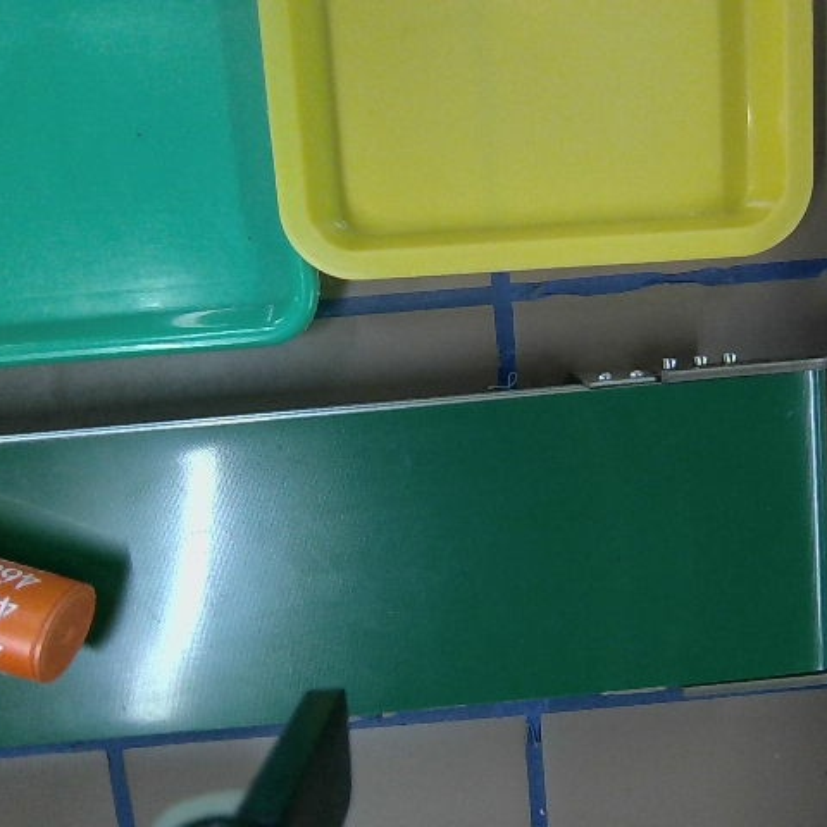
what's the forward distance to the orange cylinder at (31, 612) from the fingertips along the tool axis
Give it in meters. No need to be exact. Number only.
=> 0.19
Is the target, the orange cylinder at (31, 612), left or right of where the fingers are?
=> left
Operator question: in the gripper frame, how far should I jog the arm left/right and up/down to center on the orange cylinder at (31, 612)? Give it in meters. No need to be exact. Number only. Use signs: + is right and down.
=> -0.23, 0.05
